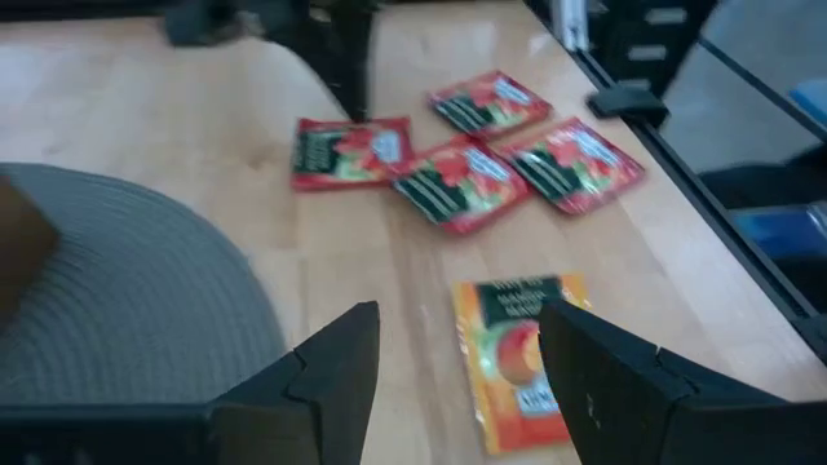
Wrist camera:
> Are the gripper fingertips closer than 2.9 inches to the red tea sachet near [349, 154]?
no
